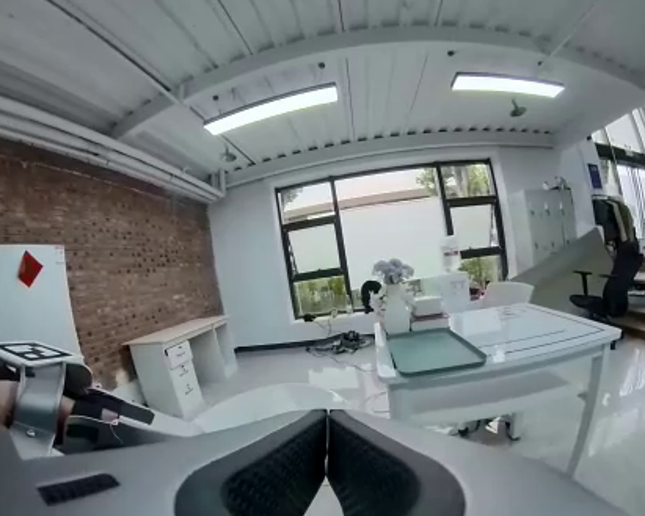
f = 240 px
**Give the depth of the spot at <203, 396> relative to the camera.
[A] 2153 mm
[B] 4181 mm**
[A] 2153 mm

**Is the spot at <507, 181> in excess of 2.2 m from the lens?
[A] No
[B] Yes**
[B] Yes

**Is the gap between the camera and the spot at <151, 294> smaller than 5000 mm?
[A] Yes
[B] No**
[A] Yes

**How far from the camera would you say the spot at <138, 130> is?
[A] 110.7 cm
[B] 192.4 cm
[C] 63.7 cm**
[B] 192.4 cm

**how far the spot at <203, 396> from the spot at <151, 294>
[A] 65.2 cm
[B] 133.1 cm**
[B] 133.1 cm

